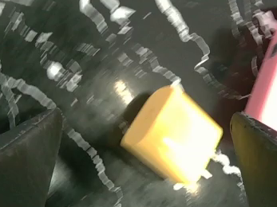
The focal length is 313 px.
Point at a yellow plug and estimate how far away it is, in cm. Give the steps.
Position in the image: (170, 134)
Endpoints: (138, 113), (209, 160)
Size in pixels = sqrt((209 - 138)^2 + (160 - 113)^2) = 85 px
Real size: about 4.8 cm
Depth = focal length * real size / size in pixels = 313 * 4.8 / 85 = 17.7 cm
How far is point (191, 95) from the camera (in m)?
0.21
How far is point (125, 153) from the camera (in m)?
0.18
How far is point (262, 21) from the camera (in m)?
0.27
